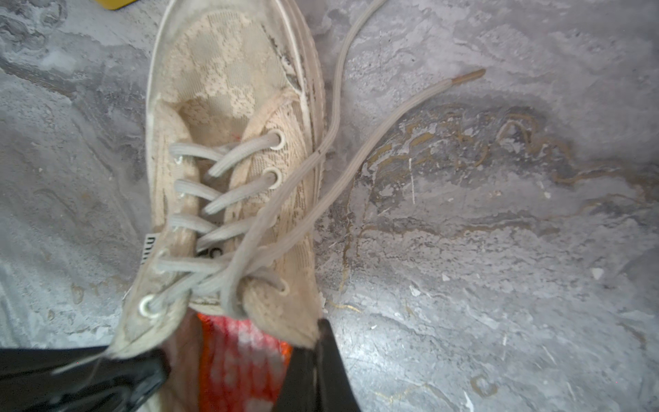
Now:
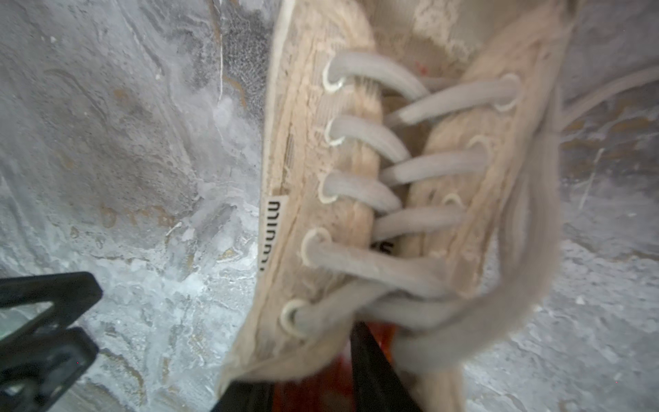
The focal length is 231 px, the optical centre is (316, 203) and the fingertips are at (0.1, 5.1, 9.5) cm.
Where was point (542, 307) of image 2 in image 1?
[420, 290]
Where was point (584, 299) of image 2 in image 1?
[447, 275]
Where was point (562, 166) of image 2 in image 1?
[389, 176]
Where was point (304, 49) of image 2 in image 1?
[161, 143]
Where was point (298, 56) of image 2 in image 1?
[159, 147]
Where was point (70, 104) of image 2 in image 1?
[50, 211]
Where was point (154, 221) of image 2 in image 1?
[112, 289]
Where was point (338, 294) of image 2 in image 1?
[174, 285]
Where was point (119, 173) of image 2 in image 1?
[85, 255]
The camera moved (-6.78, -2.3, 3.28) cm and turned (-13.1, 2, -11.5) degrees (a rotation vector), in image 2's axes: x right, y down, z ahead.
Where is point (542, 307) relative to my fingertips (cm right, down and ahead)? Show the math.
In image 1: (420, 290)
Lens distortion: small
With the camera's turn undone = (420, 290) rotated by (13.1, -2, 11.5) degrees = (391, 250)
Parallax in x = 391 − 542 = -151 px
Pixels from centre = 391 − 316 = 75 px
Depth = (focal length × move right − pixels from centre × move ahead) / parallax = (231 × (-6.78) − 75 × 3.28) / (-151) = (-1566.18 − 246) / (-151) = -1812.18 / (-151) = 12.0 cm
Right of the camera ≈ 11.9 cm
Down from the camera ≈ 5.1 cm
Offset = (right, down, depth) − fingertips = (11.9, 5.1, 12.0) − (0.1, 5.1, 9.5) = (11.8, 0.0, 2.5) cm
Would closing now pinch that exact spot? no
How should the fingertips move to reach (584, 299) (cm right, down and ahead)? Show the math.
In image 1: (447, 275)
Lens distortion: small
With the camera's turn undone = (447, 275) rotated by (13.1, -2, 11.5) degrees = (419, 241)
Parallax in x = 419 − 584 = -165 px
Pixels from centre = 419 − 316 = 103 px
Depth = (focal length × move right − pixels from centre × move ahead) / parallax = (231 × (-6.78) − 103 × 3.28) / (-165) = (-1566.18 − 337.84) / (-165) = -1904.02 / (-165) = 11.5 cm
Right of the camera ≈ 13.4 cm
Down from the camera ≈ 4.5 cm
Offset = (right, down, depth) − fingertips = (13.4, 4.5, 11.5) − (0.1, 5.1, 9.5) = (13.3, -0.6, 2.0) cm
Would closing now pinch that exact spot? no
